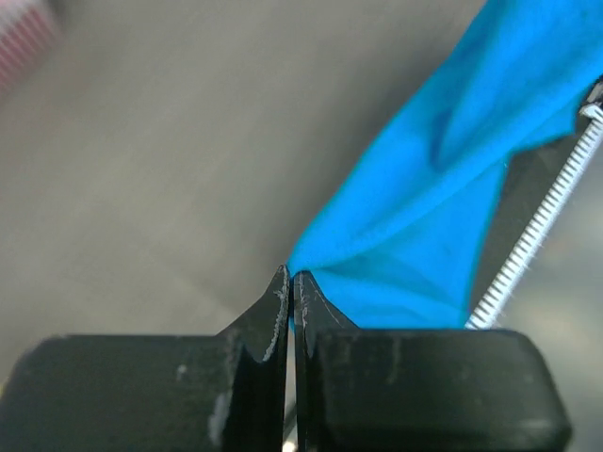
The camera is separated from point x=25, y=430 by 2.9 centimetres.
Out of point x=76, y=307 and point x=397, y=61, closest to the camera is point x=76, y=307.
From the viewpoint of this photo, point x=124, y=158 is 41.4 centimetres away.
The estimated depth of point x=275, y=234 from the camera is 43.2 centimetres.
